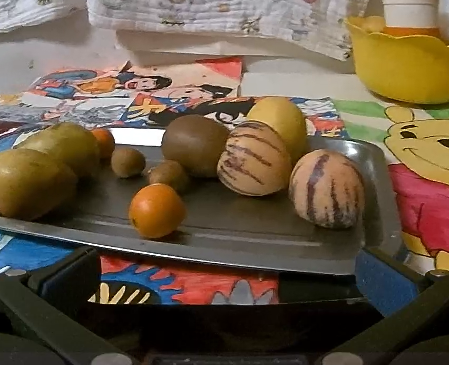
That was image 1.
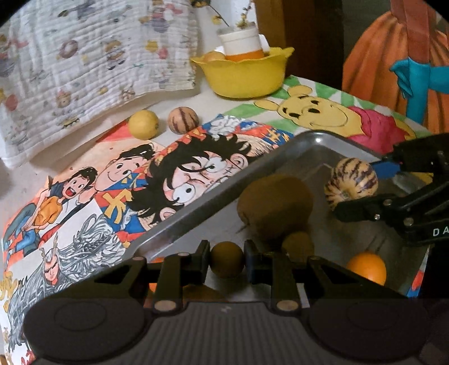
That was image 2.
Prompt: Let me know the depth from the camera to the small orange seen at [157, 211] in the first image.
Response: about 0.235 meters

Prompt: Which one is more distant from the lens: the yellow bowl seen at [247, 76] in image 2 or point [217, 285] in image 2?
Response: the yellow bowl seen at [247, 76] in image 2

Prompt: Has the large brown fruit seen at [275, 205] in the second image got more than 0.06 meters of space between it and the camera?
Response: yes

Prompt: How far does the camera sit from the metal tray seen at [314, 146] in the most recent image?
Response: about 0.254 meters

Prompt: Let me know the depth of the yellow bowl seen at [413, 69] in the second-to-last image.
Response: about 0.433 meters

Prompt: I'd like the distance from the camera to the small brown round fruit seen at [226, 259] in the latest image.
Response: about 0.136 meters

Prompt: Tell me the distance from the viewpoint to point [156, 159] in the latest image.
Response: about 0.299 meters

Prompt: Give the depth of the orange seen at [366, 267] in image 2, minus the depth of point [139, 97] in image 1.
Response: -0.412 meters

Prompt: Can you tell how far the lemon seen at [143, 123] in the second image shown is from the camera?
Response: about 0.323 meters

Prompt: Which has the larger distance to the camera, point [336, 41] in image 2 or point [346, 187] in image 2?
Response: point [336, 41] in image 2

